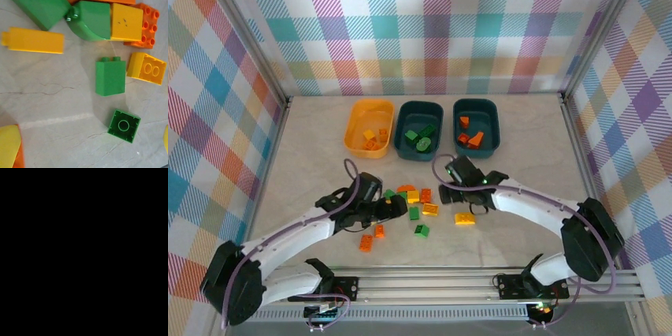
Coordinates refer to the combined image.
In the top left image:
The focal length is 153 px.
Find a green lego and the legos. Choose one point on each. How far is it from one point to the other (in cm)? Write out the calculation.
Green lego: pixel (123, 125), depth ~ 18.5 cm
Legos: pixel (110, 78), depth ~ 16.8 cm
Gap across the image ~ 6.1 cm
Depth gap = 18.5 - 16.8 = 1.7 cm
Distance = sqrt(gap across the image**2 + depth gap**2) = sqrt(6.1**2 + 1.7**2) = 6.3 cm
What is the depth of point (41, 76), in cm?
14.5
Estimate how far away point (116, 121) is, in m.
0.19
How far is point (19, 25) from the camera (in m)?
0.13
